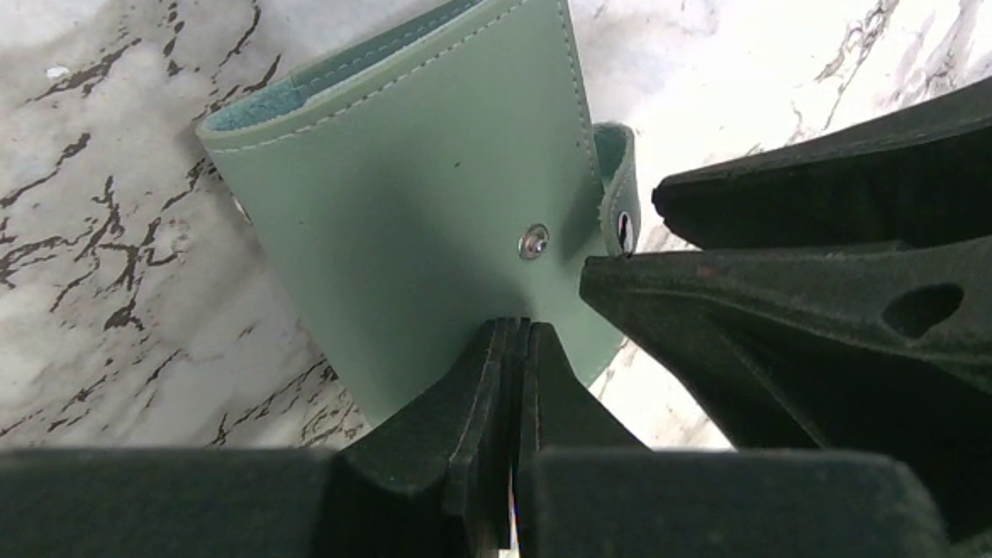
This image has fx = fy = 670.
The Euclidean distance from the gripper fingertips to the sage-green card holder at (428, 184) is 4.4 centimetres.
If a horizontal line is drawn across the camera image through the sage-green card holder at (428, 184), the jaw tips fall below it.
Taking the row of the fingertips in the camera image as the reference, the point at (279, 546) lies below it.
